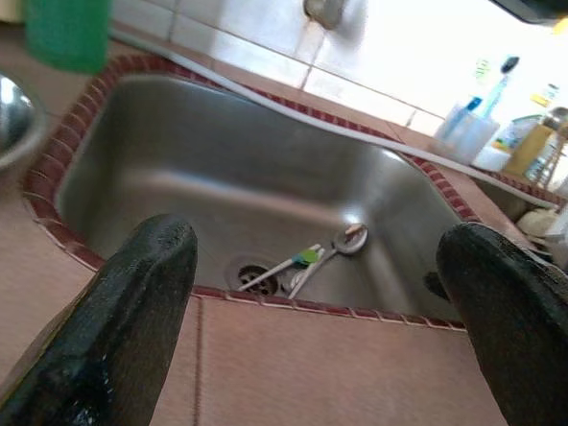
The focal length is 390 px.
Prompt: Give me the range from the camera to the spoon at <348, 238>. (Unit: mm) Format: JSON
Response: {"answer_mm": 565}

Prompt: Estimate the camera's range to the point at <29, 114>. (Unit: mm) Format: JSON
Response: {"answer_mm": 219}

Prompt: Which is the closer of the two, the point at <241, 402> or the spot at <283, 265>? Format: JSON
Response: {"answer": "point at <241, 402>"}

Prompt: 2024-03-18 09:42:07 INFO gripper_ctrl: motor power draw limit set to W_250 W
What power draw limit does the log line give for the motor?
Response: The log line gives a motor power draw limit of W_250 W.

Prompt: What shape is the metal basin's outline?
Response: It is roughly rectangular with rounded corners.

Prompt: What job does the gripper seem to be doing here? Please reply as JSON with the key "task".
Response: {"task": "reaching toward the sink, possibly to pick up the utensils in it"}

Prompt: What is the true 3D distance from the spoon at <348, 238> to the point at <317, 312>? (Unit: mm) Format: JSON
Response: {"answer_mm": 351}

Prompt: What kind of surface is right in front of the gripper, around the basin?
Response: It is a tan-pink tiled countertop.

